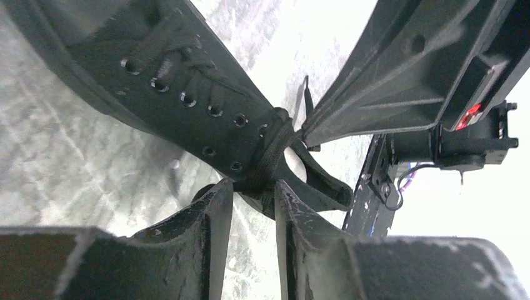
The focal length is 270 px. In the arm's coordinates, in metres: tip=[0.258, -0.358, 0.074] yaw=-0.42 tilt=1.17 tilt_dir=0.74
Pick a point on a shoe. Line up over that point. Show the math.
Shoe: at (135, 52)
Spot straight below the gripper: (192, 182)
Error right in the image ≈ -0.060 m
Error up in the image ≈ 0.063 m
Image right, in the arm's axes = (cos(yaw), sin(yaw)) = (cos(-0.42), sin(-0.42)) = (0.913, -0.408)
Image up, in the arm's axes = (-sin(yaw), cos(yaw)) = (0.408, 0.913)
Move = error right * image right + error up * image up = -0.060 * (0.913, -0.408) + 0.063 * (0.408, 0.913) = (-0.029, 0.082) m
Target = tip + move = (0.258, -0.358) + (-0.029, 0.082) = (0.229, -0.276) m
Distance to move = sqrt((-0.029)^2 + 0.082^2) = 0.087 m
Already lined up (within 0.02 m)? 0.087 >= 0.02, so no
